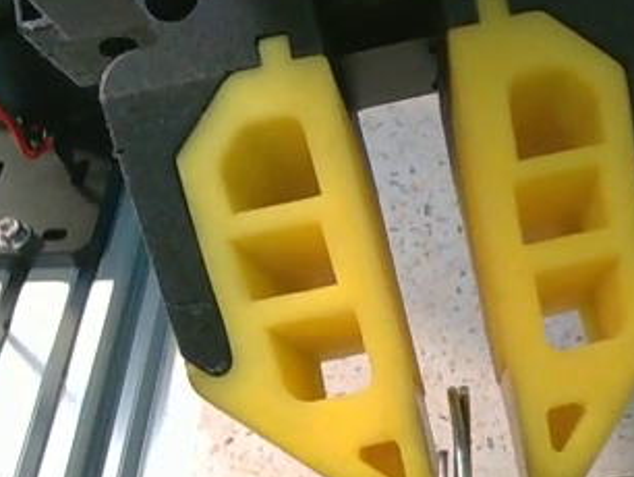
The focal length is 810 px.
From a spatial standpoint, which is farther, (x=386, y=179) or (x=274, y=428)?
(x=386, y=179)

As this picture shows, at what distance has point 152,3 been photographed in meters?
0.104

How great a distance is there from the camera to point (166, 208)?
0.324 ft

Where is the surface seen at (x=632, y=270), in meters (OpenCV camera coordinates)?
(0.038, 0.004, 0.092)

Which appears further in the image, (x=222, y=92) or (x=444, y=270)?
(x=444, y=270)

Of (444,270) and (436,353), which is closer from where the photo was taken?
(436,353)

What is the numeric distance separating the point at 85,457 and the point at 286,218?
24.8cm

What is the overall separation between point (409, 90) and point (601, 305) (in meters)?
0.059

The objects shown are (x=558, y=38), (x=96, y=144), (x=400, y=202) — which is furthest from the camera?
(x=96, y=144)

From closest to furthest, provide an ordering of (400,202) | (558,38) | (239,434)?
(558,38)
(239,434)
(400,202)

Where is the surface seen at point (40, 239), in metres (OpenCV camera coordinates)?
(-0.116, 0.000, 0.368)

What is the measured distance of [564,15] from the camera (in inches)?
3.57

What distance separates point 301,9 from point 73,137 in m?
0.315

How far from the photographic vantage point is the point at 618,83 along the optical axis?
9.1 centimetres

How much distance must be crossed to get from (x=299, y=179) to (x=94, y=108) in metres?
0.300

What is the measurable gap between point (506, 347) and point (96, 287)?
0.943 feet

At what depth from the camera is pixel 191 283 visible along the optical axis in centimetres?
9.9

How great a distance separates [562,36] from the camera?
0.299ft

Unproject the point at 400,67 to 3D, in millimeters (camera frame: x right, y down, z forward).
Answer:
(14, -29, 137)

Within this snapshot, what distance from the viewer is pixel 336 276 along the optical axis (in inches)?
3.81

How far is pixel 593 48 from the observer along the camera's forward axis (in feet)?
0.299

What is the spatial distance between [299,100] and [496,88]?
23mm

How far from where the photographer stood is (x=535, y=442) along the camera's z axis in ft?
0.311
